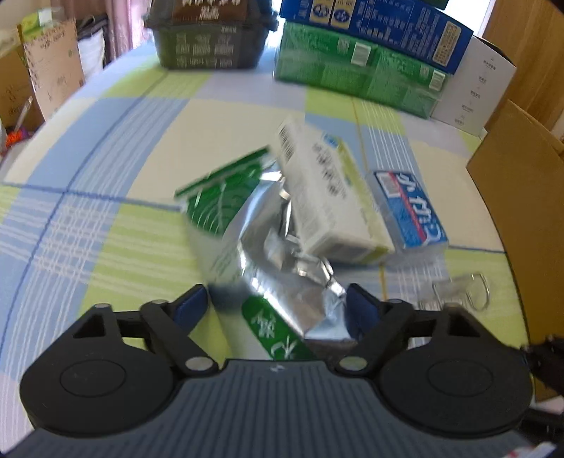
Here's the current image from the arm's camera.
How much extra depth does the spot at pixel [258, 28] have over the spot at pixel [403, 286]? 4.2 in
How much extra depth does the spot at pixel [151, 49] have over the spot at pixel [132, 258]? 8.9 in
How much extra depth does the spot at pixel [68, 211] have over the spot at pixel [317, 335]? 2.5 in
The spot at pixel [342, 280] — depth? 7.2 in
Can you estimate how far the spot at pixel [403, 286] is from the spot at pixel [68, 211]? 11.4 in
